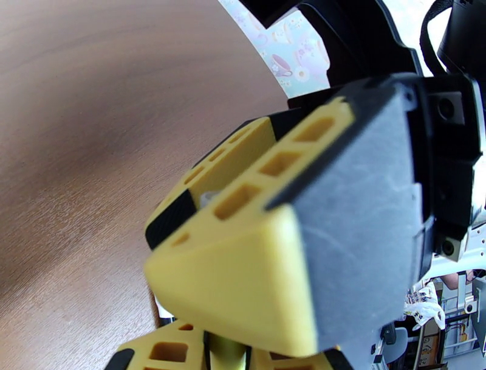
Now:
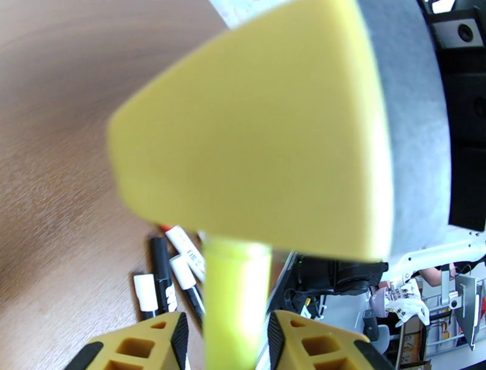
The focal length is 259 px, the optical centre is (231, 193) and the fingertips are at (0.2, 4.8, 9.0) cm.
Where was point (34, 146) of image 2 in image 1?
[55, 165]
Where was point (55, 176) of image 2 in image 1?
[76, 193]
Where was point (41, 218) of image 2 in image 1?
[64, 233]
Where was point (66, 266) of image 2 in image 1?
[88, 277]
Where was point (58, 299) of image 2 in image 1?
[81, 307]
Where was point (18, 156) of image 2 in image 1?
[40, 174]
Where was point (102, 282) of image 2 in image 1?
[123, 290]
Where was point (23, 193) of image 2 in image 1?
[46, 209]
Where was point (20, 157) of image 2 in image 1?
[42, 175]
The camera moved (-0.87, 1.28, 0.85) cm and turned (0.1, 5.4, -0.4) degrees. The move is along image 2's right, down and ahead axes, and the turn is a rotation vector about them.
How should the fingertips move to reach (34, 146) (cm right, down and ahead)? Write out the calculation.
Same point in image 1: (55, 165)
Lens distortion: too large to triangulate
Depth ≈ 15.8 cm
Right of the camera ≈ -16.1 cm
Down from the camera ≈ -3.8 cm
From the fingertips = (right, down, depth) - fingertips = (-16.1, -3.8, 15.8) - (0.2, 4.8, 9.0) = (-16.3, -8.6, 6.8) cm
Between the fingers? no
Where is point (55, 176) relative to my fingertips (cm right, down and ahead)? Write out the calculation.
Same point in image 1: (76, 193)
Lens distortion: too large to triangulate
Depth ≈ 17.0 cm
Right of the camera ≈ -14.2 cm
Down from the camera ≈ -1.3 cm
From the fingertips = (right, down, depth) - fingertips = (-14.2, -1.3, 17.0) - (0.2, 4.8, 9.0) = (-14.4, -6.1, 8.0) cm
Between the fingers? no
